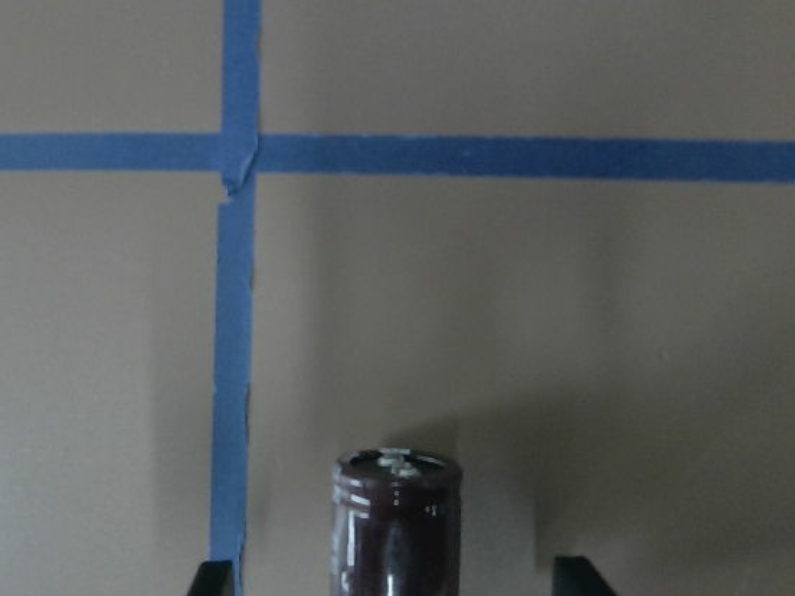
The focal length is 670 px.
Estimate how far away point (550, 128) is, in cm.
16.1
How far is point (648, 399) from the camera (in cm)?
16.2
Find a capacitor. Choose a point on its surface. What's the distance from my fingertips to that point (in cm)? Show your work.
Where the fingertips would meet: at (389, 587), depth ≈ 16.0 cm
Capacitor: at (396, 495), depth ≈ 14.6 cm
Ahead = object depth - fingertip depth = 14.6 - 16.0 = -1.4 cm
Right of the fingertips ≈ 0.0 cm
Down from the fingertips ≈ -2.5 cm
Straight-line distance = √(ahead² + right² + down²) = √((-1.4)² + 0.0² + (-2.5)²) = 2.9 cm
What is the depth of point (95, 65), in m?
0.175
